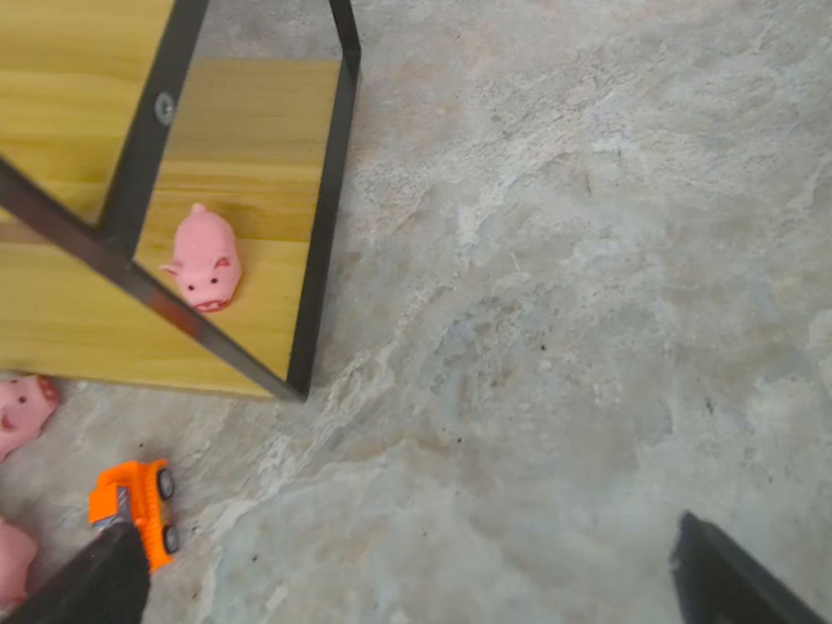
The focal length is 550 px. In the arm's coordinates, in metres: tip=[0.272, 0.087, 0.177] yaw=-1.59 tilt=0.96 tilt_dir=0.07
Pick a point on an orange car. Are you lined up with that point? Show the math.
Orange car: pixel (134, 488)
Going straight down, the gripper lands at: (455, 550)
Error right in the image ≈ -0.139 m
Error up in the image ≈ 0.023 m
Image right, in the arm's axes = (cos(yaw), sin(yaw)) = (cos(-1.59), sin(-1.59)) = (-0.019, -1.000)
Image up, in the arm's axes = (-sin(yaw), cos(yaw)) = (1.000, -0.019)
Move = error right × image right + error up × image up = -0.139 × (-0.019, -1.000) + 0.023 × (1.000, -0.019) = (0.026, 0.139) m
Target = tip + move = (0.272, 0.087) + (0.026, 0.139) = (0.298, 0.226) m
Length of the move = √(0.026² + 0.139²) = 0.141 m
Lined up (within 0.02 m)? 0.141 ≥ 0.02, so no
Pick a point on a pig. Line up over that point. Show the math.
Pig: pixel (204, 266)
Going straight down, the gripper lands at: (455, 550)
Error right in the image ≈ -0.115 m
Error up in the image ≈ 0.115 m
Image right, in the arm's axes = (cos(yaw), sin(yaw)) = (cos(-1.59), sin(-1.59)) = (-0.019, -1.000)
Image up, in the arm's axes = (-sin(yaw), cos(yaw)) = (1.000, -0.019)
Move = error right × image right + error up × image up = -0.115 × (-0.019, -1.000) + 0.115 × (1.000, -0.019) = (0.117, 0.113) m
Target = tip + move = (0.272, 0.087) + (0.117, 0.113) = (0.389, 0.200) m
Length of the move = √(0.117² + 0.113²) = 0.163 m
Lined up before the move (within 0.02 m)? 0.163 ≥ 0.02, so no
